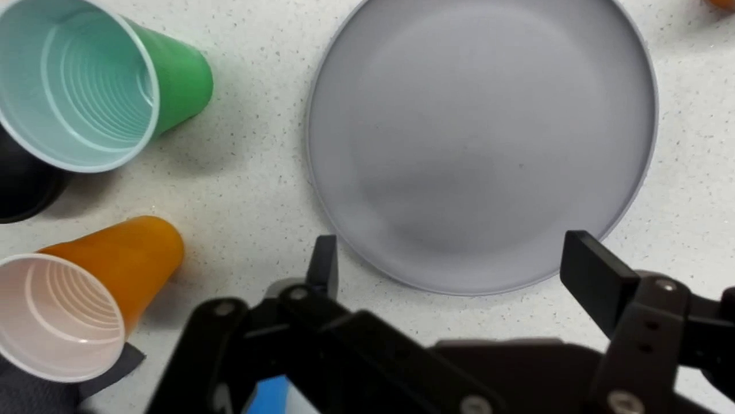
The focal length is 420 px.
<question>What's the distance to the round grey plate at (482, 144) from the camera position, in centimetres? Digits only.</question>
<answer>33.5</answer>
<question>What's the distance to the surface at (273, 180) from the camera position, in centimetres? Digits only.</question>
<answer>35.3</answer>
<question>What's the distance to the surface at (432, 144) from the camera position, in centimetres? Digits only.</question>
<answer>33.6</answer>
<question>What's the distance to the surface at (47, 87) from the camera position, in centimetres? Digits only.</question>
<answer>25.0</answer>
